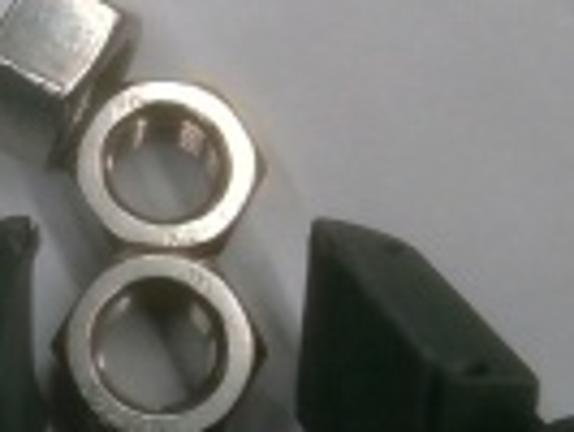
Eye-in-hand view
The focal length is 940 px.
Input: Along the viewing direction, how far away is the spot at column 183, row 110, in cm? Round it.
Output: It's 10 centimeters away.
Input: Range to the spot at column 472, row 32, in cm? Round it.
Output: I'd say 14 centimeters.
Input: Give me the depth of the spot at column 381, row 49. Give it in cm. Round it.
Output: The camera is 13 centimeters from the spot at column 381, row 49.
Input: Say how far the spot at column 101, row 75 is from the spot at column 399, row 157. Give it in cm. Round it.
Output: My estimate is 4 centimeters.
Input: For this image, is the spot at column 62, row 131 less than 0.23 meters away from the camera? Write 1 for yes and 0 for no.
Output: 1
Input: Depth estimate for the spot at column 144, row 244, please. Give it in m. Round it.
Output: It's 0.09 meters away.
